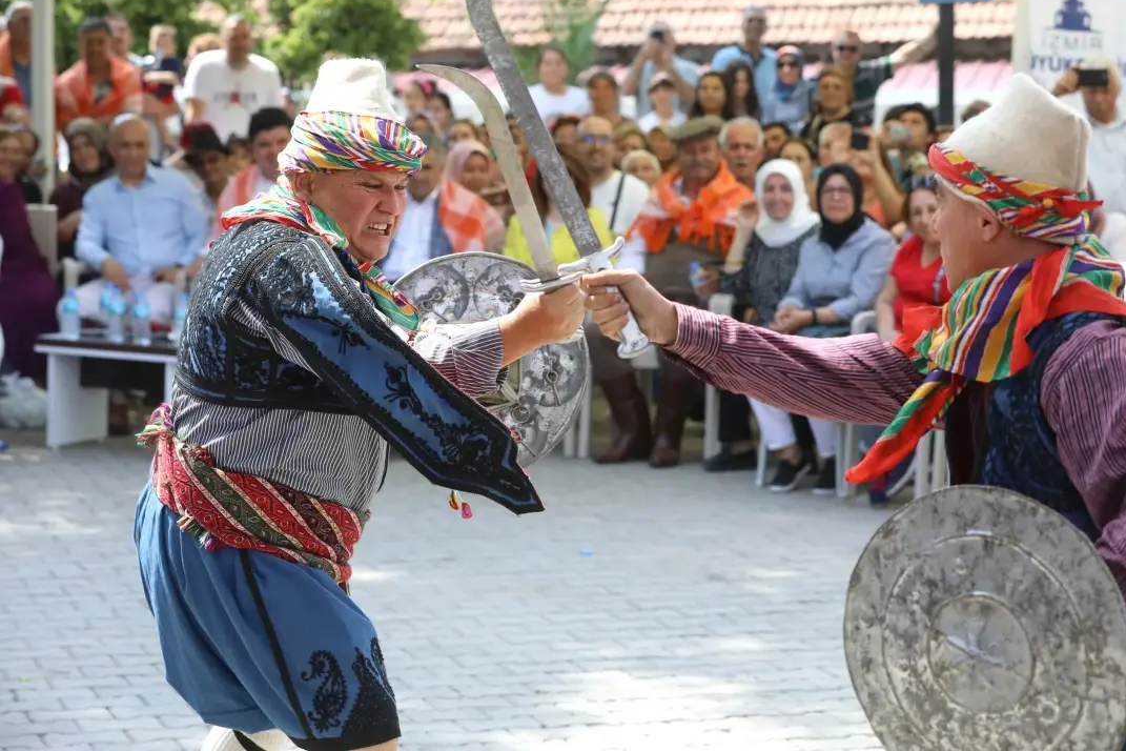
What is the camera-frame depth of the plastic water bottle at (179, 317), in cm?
1008.6
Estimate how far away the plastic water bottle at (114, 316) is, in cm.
1012.5
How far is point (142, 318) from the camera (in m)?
10.078
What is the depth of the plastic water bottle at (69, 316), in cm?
1018.8
